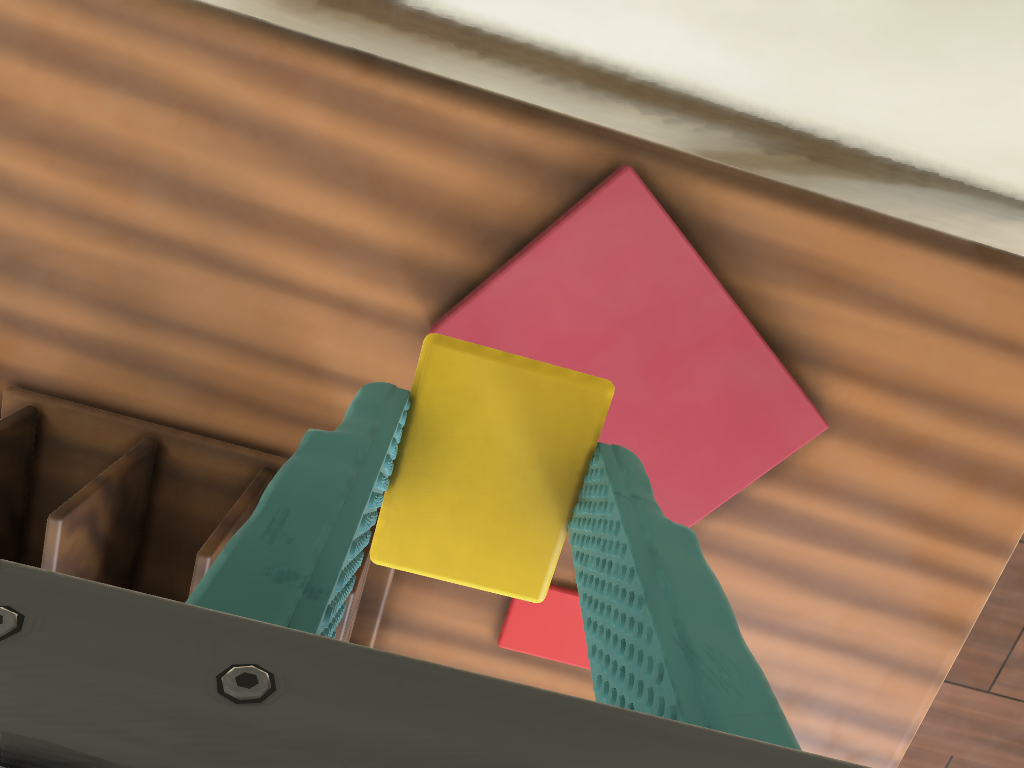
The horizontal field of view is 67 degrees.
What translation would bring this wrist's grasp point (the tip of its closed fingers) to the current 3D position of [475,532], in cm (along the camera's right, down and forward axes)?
(-0.4, 1.7, 0.0)

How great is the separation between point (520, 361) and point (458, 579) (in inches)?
2.24

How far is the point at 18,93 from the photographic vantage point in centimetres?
34.7

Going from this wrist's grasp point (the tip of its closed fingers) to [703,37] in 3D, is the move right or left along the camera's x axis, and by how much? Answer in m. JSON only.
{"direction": "right", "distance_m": 0.063}

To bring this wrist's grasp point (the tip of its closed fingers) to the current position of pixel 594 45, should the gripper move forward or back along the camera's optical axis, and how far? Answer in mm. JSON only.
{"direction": "forward", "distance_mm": 125}

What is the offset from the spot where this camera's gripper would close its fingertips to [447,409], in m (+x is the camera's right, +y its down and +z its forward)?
(-0.010, -0.012, -0.009)

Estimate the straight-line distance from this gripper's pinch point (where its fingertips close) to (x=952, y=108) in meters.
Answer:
0.172

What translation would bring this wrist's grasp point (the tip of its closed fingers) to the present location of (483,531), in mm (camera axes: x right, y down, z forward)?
(-2, 17, 0)

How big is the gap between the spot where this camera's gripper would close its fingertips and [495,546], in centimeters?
2.1

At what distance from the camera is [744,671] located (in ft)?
0.349

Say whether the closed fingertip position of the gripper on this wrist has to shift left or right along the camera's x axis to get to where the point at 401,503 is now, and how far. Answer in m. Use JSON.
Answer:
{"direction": "left", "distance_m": 0.021}

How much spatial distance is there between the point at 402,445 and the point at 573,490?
0.041 m

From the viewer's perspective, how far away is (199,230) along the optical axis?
14.37 inches

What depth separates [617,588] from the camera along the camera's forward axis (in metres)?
0.134

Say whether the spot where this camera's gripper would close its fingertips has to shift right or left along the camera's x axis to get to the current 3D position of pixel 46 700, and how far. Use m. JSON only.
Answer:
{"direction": "left", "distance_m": 0.029}

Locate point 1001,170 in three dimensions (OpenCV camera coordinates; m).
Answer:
(0.197, -0.086, 0.311)

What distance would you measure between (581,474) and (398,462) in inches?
1.68

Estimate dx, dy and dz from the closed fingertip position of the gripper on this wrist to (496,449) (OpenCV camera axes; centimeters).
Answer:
(0.1, -0.3, -0.6)

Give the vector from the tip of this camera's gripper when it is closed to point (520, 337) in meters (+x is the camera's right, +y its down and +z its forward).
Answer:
(0.009, -0.040, 0.176)

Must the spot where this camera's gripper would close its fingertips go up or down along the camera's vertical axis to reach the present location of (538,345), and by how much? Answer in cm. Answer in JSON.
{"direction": "up", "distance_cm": 3.6}
